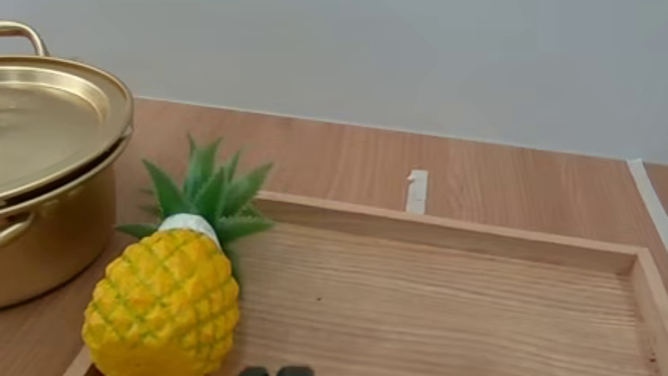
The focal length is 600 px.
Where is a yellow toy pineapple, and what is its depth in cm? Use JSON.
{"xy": [163, 313], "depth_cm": 21.8}
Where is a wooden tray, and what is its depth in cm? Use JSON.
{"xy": [506, 372], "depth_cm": 27.4}
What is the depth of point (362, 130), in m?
0.478
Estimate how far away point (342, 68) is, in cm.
46.0
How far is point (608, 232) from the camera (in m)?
0.383
